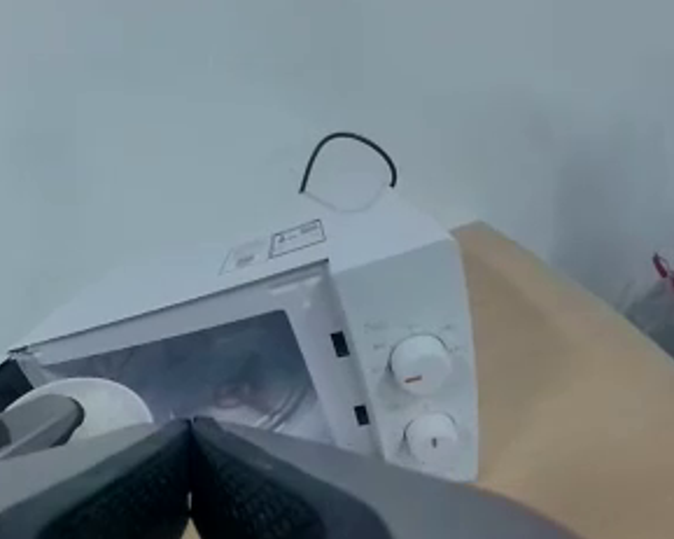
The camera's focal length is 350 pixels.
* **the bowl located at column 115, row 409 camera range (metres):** 0.178
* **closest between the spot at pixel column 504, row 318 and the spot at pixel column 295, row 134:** spot at pixel column 504, row 318
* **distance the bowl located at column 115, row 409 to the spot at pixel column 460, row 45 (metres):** 0.857
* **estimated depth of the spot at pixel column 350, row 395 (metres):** 0.295
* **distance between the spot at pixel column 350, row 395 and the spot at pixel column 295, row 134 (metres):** 0.584
